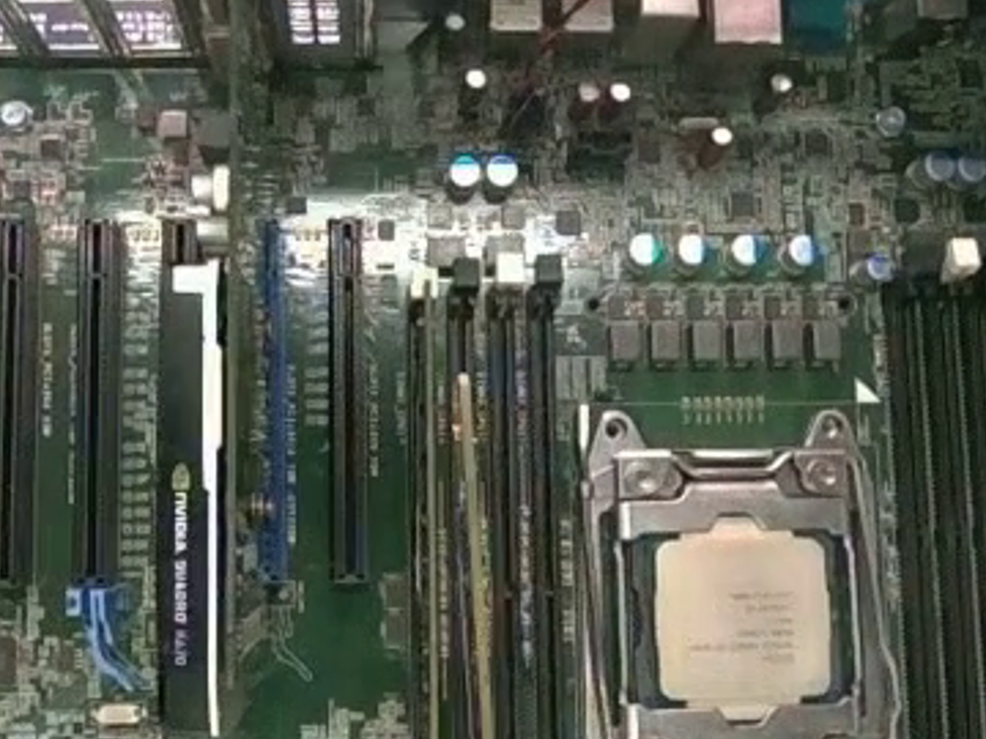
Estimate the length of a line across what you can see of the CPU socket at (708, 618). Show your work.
Actual span ≈ 7.6 cm
Endpoints: (581, 622), (882, 614)
Span in pixels = √((882 − 581)² + (622 − 614)²) = 301 px
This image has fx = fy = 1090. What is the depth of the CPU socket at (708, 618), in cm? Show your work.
Distance = focal length × actual span / span in pixels = 1090 × 7.6 / 301 = 27.5 cm
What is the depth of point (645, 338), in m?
0.278
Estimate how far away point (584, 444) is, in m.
0.270
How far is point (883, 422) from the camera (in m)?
0.280
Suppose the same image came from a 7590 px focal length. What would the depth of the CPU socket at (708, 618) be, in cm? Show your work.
Distance = focal length × actual span / span in pixels = 7590 × 7.6 / 301 = 191.6 cm
